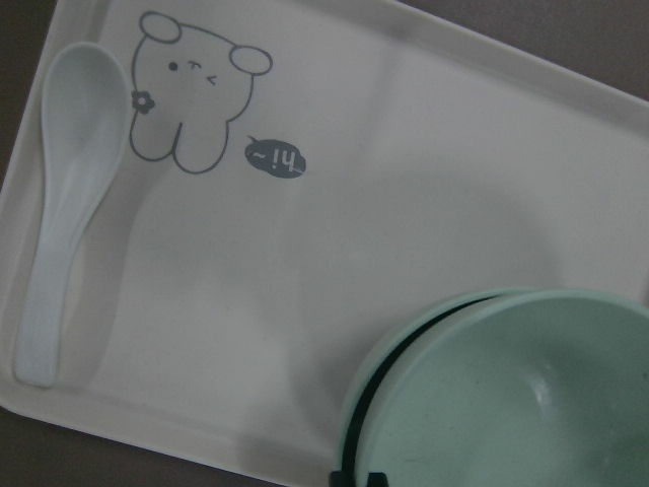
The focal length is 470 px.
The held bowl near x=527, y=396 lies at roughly 19.9 centimetres from the camera.
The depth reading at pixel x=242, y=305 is 22.1 centimetres.
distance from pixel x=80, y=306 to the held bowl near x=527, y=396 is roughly 20.0 centimetres
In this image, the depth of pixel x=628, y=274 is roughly 23.7 centimetres.
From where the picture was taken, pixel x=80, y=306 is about 21.3 centimetres away.
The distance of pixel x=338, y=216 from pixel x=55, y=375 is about 14.3 centimetres.
